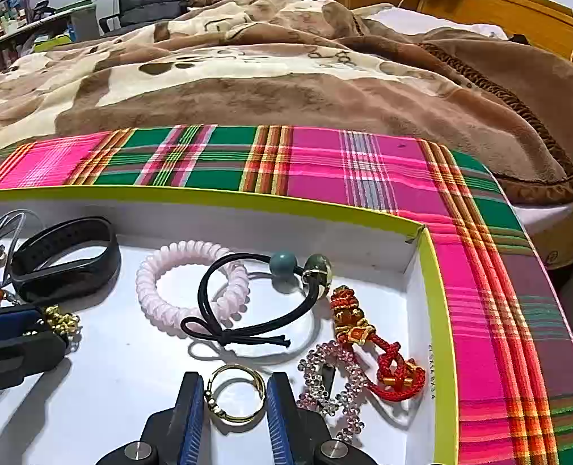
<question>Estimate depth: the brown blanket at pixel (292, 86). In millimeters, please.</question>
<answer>551 millimeters</answer>
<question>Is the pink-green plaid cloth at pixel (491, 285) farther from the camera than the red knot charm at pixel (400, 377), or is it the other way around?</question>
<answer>The pink-green plaid cloth</answer>
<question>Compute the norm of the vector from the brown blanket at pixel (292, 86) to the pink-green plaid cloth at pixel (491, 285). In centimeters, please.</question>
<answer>47.3 centimeters</answer>
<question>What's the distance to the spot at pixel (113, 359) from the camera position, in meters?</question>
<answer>0.128 meters</answer>
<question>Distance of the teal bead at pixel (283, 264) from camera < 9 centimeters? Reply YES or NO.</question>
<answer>NO</answer>
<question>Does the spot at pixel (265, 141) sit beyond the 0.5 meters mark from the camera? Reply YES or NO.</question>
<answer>NO</answer>
